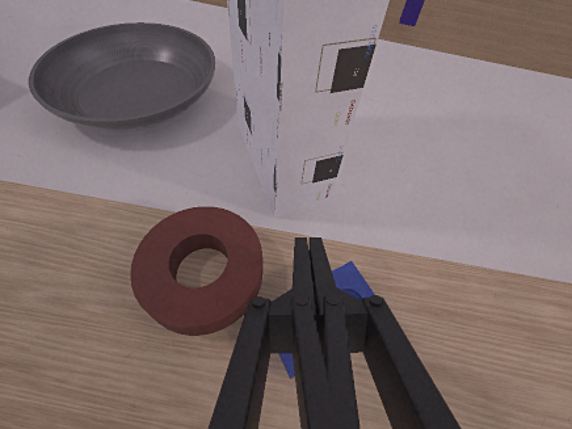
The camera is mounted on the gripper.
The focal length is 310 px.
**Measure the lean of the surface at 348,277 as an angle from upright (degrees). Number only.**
90

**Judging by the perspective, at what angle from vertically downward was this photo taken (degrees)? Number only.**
33

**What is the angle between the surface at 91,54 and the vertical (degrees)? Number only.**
45

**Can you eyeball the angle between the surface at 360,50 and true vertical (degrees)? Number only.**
0

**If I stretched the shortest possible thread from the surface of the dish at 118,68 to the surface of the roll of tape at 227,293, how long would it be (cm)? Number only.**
8

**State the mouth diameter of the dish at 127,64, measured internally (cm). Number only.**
14

